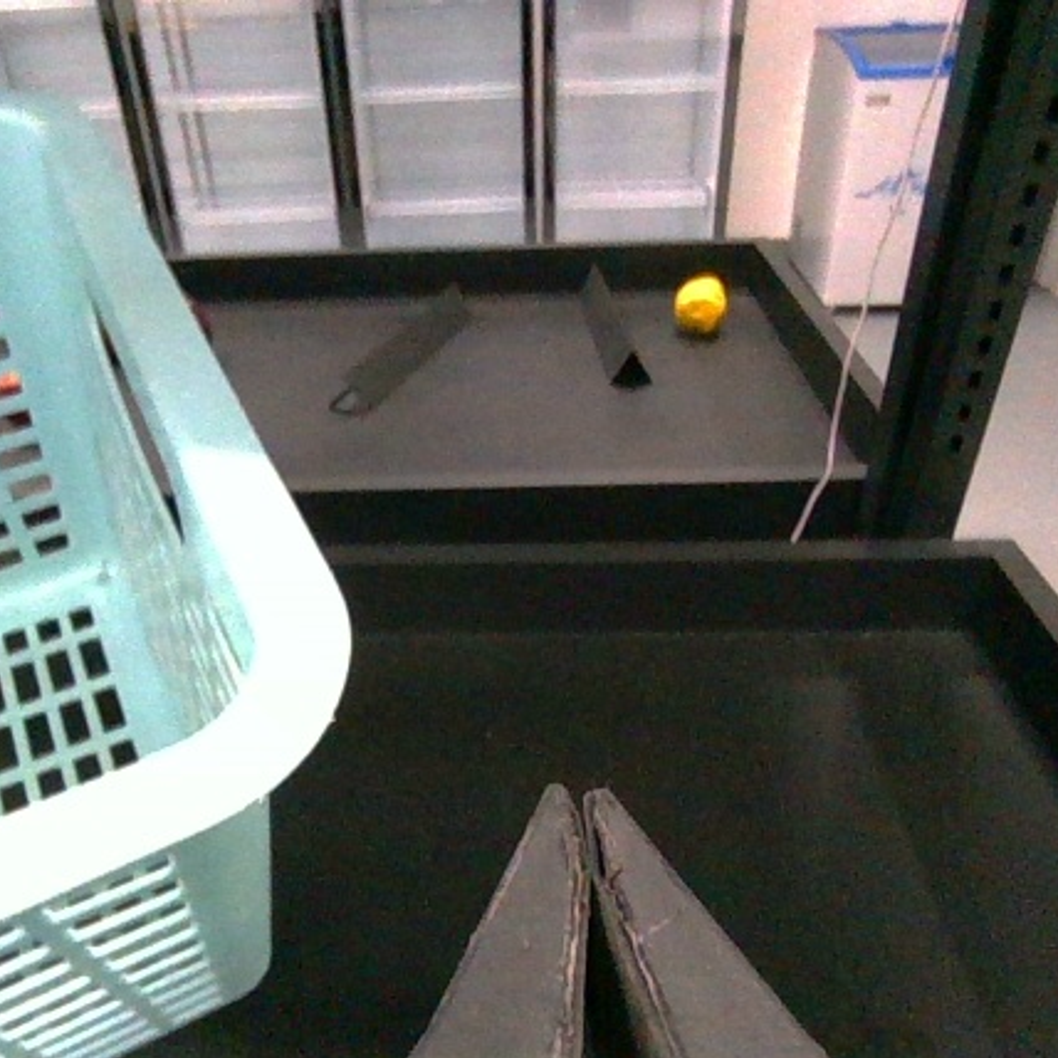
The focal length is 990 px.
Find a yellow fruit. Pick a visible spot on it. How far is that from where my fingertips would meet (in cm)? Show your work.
Where the fingertips would meet: pixel (574, 826), depth ≈ 10.0 cm
Yellow fruit: pixel (698, 302), depth ≈ 126.6 cm
Ahead = object depth - fingertip depth = 126.6 - 10.0 = 116.6 cm
Right of the fingertips ≈ 25.1 cm
Down from the fingertips ≈ -41.3 cm
Straight-line distance = √(ahead² + right² + down²) = √(116.6² + 25.1² + (-41.3)²) = 126.2 cm
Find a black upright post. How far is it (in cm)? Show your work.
Position in the image: (965, 273)
Edges: (918, 243), (1031, 279)
Apparent span = √((1031 - 918)² + (279 - 243)²) = 119 px
True span ≈ 7.6 cm
Distance from the camera = focal length · true span / apparent span = 990 · 7.6 / 119 = 63.2 cm
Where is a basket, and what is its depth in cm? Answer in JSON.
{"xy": [77, 621], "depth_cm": 39.6}
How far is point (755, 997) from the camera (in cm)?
7.0
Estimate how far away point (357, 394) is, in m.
1.148
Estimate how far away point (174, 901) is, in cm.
20.7
